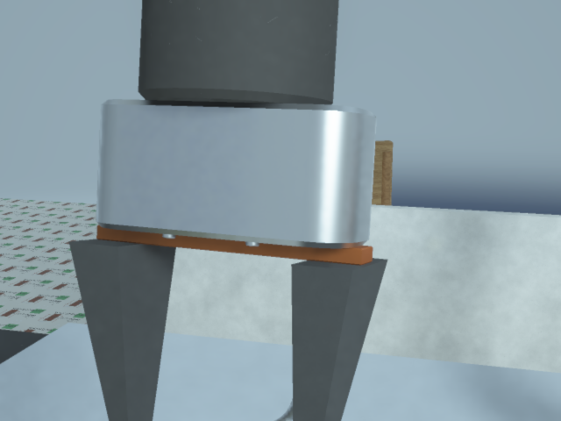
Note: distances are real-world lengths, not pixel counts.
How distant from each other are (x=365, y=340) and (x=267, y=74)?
119.7 centimetres

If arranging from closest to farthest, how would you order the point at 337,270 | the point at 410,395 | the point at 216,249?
1. the point at 337,270
2. the point at 216,249
3. the point at 410,395

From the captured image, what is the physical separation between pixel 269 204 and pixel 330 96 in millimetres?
48

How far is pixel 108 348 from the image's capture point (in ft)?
1.073

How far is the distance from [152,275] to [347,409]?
722mm

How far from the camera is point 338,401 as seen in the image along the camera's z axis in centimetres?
30.9

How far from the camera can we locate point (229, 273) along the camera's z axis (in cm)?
148.9

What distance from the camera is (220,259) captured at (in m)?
1.489

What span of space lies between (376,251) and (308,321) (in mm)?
1127

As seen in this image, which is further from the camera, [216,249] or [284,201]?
[216,249]

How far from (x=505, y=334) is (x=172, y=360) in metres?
0.554

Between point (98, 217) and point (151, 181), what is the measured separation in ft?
0.094

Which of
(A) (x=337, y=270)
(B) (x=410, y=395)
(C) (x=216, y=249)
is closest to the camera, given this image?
(A) (x=337, y=270)

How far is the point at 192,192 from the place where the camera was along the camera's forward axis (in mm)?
304

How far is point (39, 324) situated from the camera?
345.7 cm

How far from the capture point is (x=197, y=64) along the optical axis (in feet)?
0.936

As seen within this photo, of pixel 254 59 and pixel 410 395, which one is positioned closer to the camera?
pixel 254 59

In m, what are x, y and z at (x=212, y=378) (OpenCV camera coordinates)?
(-0.089, 0.220, 1.109)

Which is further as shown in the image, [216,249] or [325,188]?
[216,249]

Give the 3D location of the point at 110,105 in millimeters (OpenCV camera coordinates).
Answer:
(-64, -39, 317)

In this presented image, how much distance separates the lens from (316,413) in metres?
0.298

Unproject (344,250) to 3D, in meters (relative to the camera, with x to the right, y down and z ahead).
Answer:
(0.022, 0.014, 0.299)

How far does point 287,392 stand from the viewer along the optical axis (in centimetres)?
106.5
